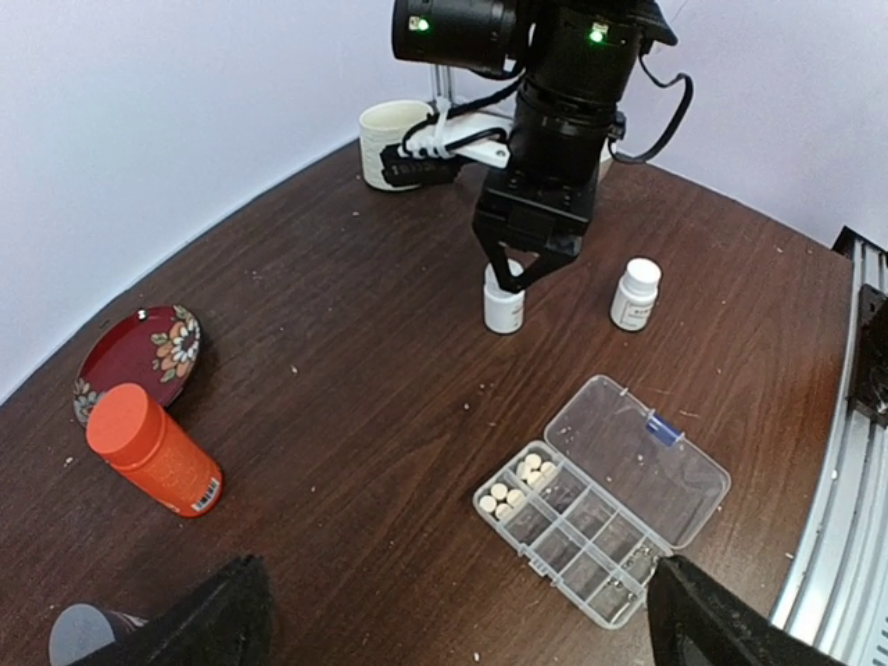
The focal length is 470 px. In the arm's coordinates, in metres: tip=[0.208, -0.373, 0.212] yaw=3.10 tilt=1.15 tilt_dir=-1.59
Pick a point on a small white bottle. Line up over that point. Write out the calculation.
Small white bottle: pixel (640, 283)
Going straight down, the gripper lands at: (479, 651)
Error right in the picture ≈ 0.134 m
Error up in the picture ≈ 0.248 m
Picture right, in the arm's axes = (cos(yaw), sin(yaw)) = (cos(3.10), sin(3.10)) = (-0.999, 0.042)
Picture up, in the arm's axes = (-sin(yaw), cos(yaw)) = (-0.042, -0.999)
Move = error right · picture right + error up · picture up = 0.134 · (-0.999, 0.042) + 0.248 · (-0.042, -0.999) = (-0.144, -0.242) m
Goal = tip + move = (0.208, -0.373) + (-0.144, -0.242) = (0.064, -0.615) m
Length of the move = √((-0.144)² + (-0.242)²) = 0.282 m
Lined up to begin with (within 0.02 m)? 0.282 ≥ 0.02, so no
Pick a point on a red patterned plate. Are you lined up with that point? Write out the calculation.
Red patterned plate: pixel (149, 350)
Going straight down, the gripper lands at: (479, 651)
Error right in the picture ≈ -0.325 m
Error up in the picture ≈ 0.238 m
Picture right, in the arm's axes = (cos(yaw), sin(yaw)) = (cos(3.10), sin(3.10)) = (-0.999, 0.042)
Picture up, in the arm's axes = (-sin(yaw), cos(yaw)) = (-0.042, -0.999)
Move = error right · picture right + error up · picture up = -0.325 · (-0.999, 0.042) + 0.238 · (-0.042, -0.999) = (0.315, -0.251) m
Goal = tip + move = (0.208, -0.373) + (0.315, -0.251) = (0.523, -0.624) m
Length of the move = √(0.315² + (-0.251)²) = 0.403 m
Lined up (within 0.02 m)? 0.403 ≥ 0.02, so no
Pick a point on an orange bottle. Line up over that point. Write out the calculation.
Orange bottle: pixel (131, 430)
Going straight down, the gripper lands at: (479, 651)
Error right in the picture ≈ -0.201 m
Error up in the picture ≈ 0.090 m
Picture right, in the arm's axes = (cos(yaw), sin(yaw)) = (cos(3.10), sin(3.10)) = (-0.999, 0.042)
Picture up, in the arm's axes = (-sin(yaw), cos(yaw)) = (-0.042, -0.999)
Move = error right · picture right + error up · picture up = -0.201 · (-0.999, 0.042) + 0.090 · (-0.042, -0.999) = (0.197, -0.098) m
Goal = tip + move = (0.208, -0.373) + (0.197, -0.098) = (0.405, -0.471) m
Length of the move = √(0.197² + (-0.098)²) = 0.220 m
Lined up to begin with (within 0.02 m)? 0.220 ≥ 0.02, so no
